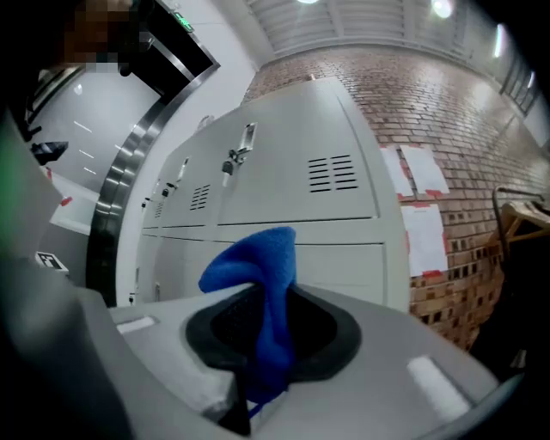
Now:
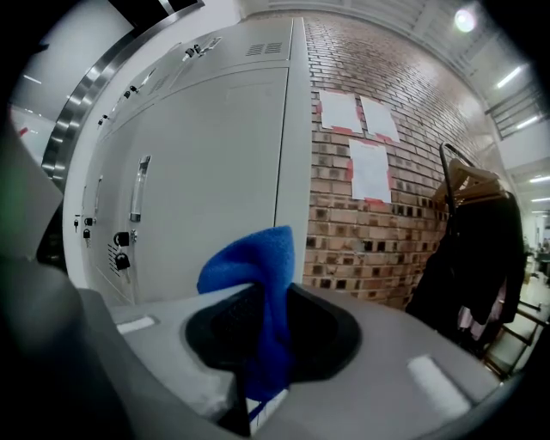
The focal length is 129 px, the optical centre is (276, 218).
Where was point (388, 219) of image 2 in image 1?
[445, 288]
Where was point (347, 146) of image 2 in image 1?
[401, 216]
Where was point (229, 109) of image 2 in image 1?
hidden
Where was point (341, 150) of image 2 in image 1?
hidden
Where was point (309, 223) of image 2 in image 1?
hidden
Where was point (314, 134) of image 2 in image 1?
hidden
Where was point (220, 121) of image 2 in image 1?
hidden
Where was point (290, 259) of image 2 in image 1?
on the gripper
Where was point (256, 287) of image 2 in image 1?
on the gripper
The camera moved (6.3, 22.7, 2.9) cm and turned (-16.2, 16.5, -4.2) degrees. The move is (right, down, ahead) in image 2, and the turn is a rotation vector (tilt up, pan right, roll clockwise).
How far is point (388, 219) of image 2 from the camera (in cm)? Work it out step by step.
Match in image 1: (445, 288)
Lens distortion: too large to triangulate
Estimated depth ≈ 49.5 cm
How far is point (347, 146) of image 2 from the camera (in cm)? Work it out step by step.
Match in image 1: (401, 216)
Lens distortion: too large to triangulate
Estimated depth ≈ 52.7 cm
